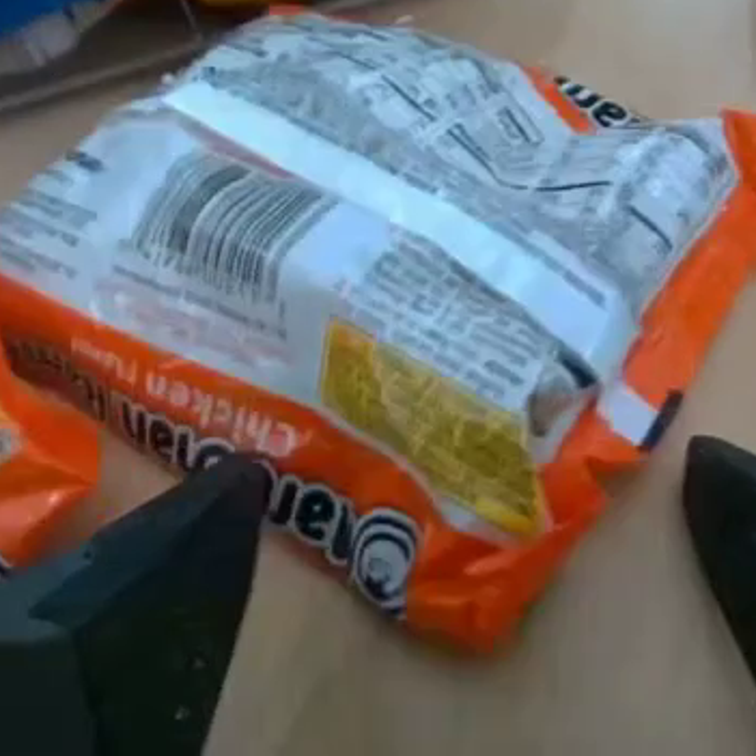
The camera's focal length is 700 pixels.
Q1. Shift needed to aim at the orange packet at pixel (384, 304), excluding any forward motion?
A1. Left 14 mm, up 28 mm.

